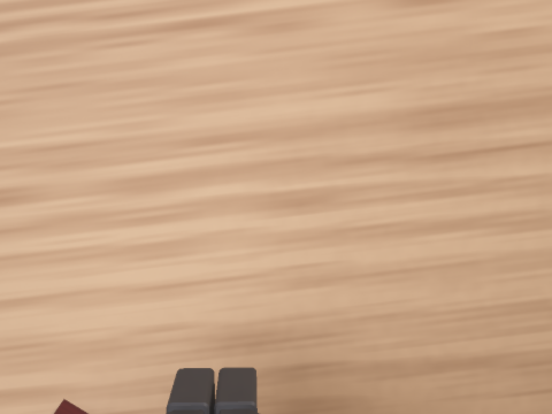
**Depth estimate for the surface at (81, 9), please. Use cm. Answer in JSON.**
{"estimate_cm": 18.9}

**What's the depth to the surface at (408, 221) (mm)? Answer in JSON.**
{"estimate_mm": 204}

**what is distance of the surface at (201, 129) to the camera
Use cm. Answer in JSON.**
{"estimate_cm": 19.6}

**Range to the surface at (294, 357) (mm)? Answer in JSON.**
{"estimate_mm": 209}

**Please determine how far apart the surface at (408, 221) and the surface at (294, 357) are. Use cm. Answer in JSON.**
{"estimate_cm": 6.6}

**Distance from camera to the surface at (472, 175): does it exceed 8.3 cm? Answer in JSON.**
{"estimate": true}

